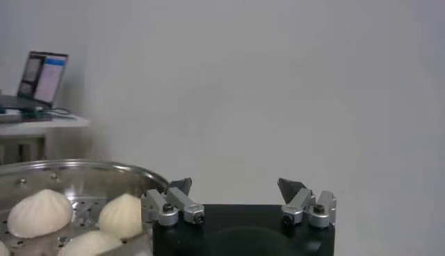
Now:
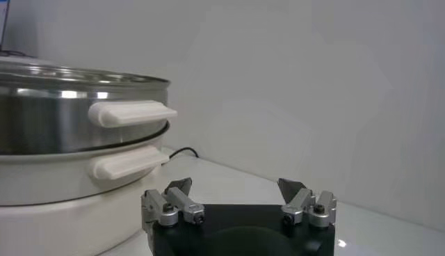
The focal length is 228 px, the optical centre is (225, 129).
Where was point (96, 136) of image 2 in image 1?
out of view
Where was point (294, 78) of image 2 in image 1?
[332, 182]
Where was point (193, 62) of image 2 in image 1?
[218, 141]
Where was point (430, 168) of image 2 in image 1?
out of view
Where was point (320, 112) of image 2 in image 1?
[366, 231]
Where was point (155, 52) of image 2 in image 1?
[182, 124]
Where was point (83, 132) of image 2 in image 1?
out of view
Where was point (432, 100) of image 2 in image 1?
out of view
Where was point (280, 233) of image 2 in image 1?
on the gripper
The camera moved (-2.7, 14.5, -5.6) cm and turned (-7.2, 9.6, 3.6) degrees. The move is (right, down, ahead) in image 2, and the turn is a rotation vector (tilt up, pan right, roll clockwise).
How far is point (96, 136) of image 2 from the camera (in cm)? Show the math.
Same point in image 1: out of view, so can't triangulate
Estimated depth: about 23.4 cm
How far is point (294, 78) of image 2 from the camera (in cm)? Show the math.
Same point in image 1: (332, 182)
Lens distortion: small
Corrected for the turn = (332, 182) rotated by (7.2, -9.6, -3.6) degrees = (289, 145)
Parallax in y = 145 - 78 = 67 px
Pixels from centre = 145 - 129 = 16 px
Depth = (focal length * move down - pixels from centre * move ahead) / parallax = (228 * 14.5 - 16 * (-5.6)) / 67 = (3306 - (-89.6)) / 67 = 3395.6 / 67 = 50.7 cm
